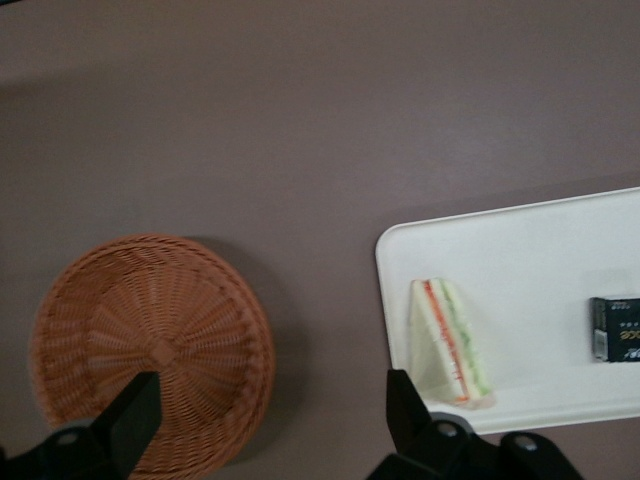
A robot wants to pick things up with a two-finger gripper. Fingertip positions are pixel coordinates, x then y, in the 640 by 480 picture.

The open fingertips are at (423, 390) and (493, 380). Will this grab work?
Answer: Yes

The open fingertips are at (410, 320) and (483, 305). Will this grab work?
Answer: No

